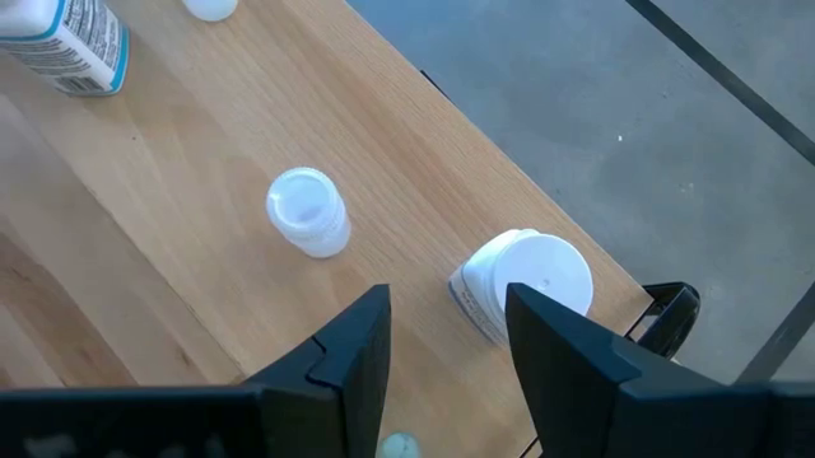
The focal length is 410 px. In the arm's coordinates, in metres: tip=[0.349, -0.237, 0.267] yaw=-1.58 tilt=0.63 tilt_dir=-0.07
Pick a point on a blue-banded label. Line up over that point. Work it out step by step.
Blue-banded label: at (57, 40)
Where the gripper would land: (424, 322)
Error right in the picture ≈ -0.185 m
Error up in the picture ≈ 0.133 m
Picture right, in the arm's axes = (cos(yaw), sin(yaw)) = (cos(-1.58), sin(-1.58)) = (-0.009, -1.000)
Picture up, in the arm's axes = (-sin(yaw), cos(yaw)) = (1.000, -0.009)
Move = error right * picture right + error up * picture up = -0.185 * (-0.009, -1.000) + 0.133 * (1.000, -0.009) = (0.135, 0.184) m
Target = tip + move = (0.349, -0.237) + (0.135, 0.184) = (0.484, -0.053) m
Length of the move = sqrt(0.135^2 + 0.184^2) = 0.228 m
Lined up to begin with (within 0.02 m)? 0.228 >= 0.02, so no
